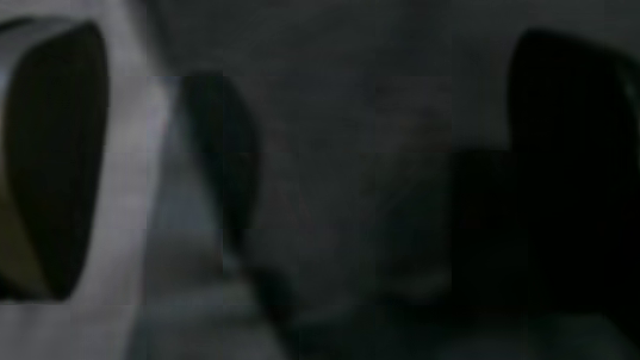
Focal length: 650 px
Operator: I need to know if the point at (101, 334) is closer than 30 cm to the camera. (Y/N)
Robot: Y.
Operator: Give me the depth of the point at (294, 329).
Robot: 16.0 cm.
Operator: What distance separates the point at (292, 163) from the camera?
Robot: 15.7 cm from the camera.
Operator: How far is the point at (339, 43) from me, looking through this camera?
Robot: 15.3 cm from the camera.
Operator: What is the depth value of the point at (22, 322)?
Robot: Roughly 17.0 cm from the viewpoint.
Operator: What depth does the camera see the point at (569, 20) at?
Robot: 14.5 cm, roughly.
